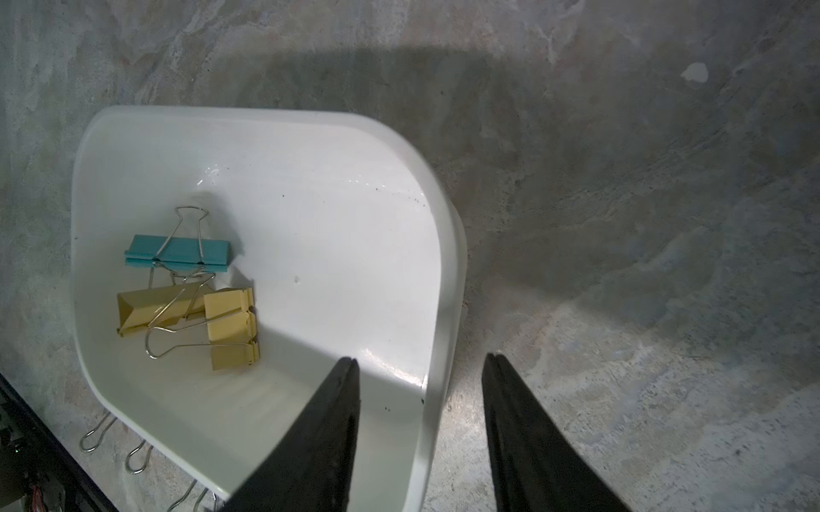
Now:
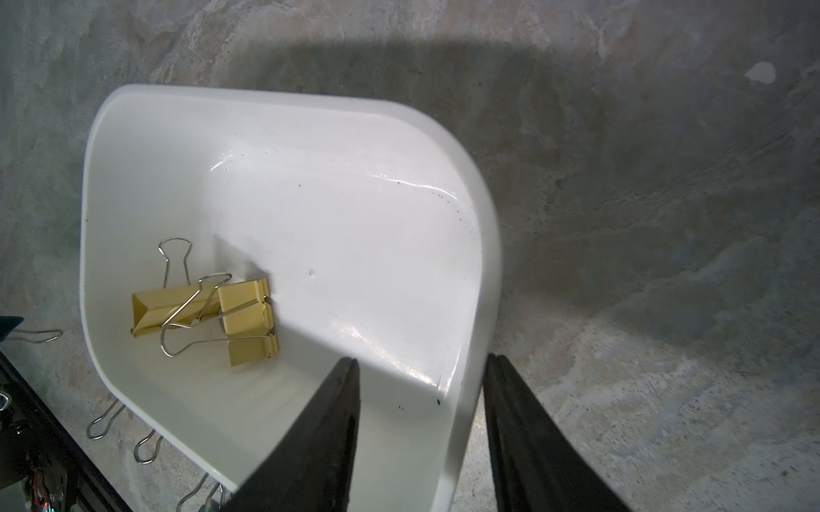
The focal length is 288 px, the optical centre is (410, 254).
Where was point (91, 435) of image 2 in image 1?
[84, 448]
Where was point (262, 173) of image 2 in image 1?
[242, 186]
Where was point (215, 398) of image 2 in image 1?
[201, 406]
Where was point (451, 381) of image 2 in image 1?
[427, 380]
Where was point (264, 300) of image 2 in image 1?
[248, 309]
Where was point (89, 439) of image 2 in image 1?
[84, 453]
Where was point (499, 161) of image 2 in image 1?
[463, 165]
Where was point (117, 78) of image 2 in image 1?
[104, 99]
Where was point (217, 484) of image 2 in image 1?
[205, 491]
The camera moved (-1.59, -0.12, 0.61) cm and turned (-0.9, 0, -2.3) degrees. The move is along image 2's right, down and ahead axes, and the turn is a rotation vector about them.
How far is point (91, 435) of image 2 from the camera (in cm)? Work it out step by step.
In image 1: (84, 448)
Lens distortion: small, but non-square pixels can throw off triangulation
Depth ≈ 32.4 cm
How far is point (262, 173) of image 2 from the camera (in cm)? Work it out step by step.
In image 1: (242, 186)
Lens distortion: small
Without the rotation = (242, 186) rotated by (0.9, 0, 2.3) degrees = (244, 174)
Shift in x = 244 - 262 = -18 px
Pixels from centre = 244 - 410 = -166 px
Depth = (focal length × move right - pixels from centre × move ahead) / shift = (288 × (-1.59) - (-166) × 0.61) / (-18) = (-457.92 - (-101.26)) / (-18) = -356.66 / (-18) = 19.8 cm
